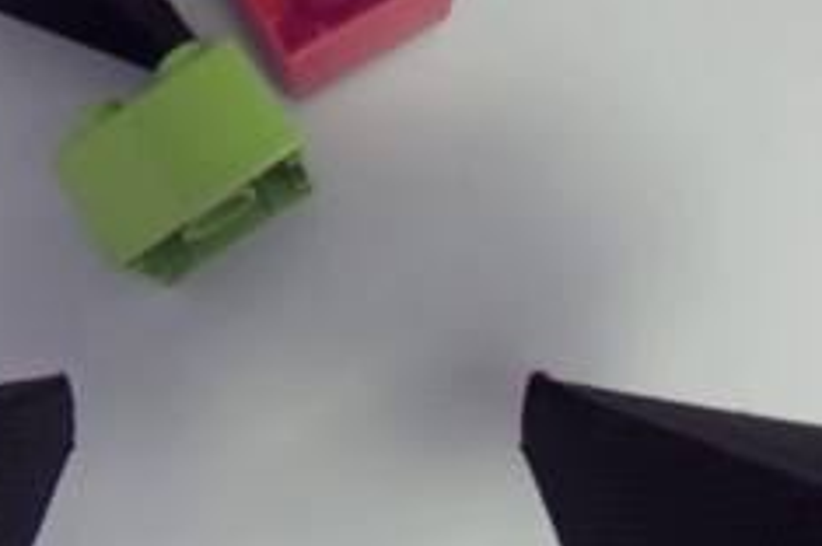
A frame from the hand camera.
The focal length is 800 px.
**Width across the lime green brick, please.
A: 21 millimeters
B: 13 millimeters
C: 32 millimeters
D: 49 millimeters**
C: 32 millimeters

